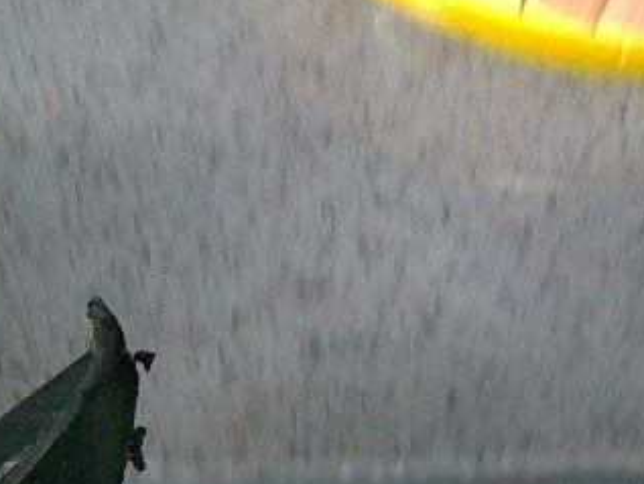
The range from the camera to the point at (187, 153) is 173 mm.
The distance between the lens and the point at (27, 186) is 167 mm.
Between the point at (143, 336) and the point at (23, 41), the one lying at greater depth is the point at (23, 41).
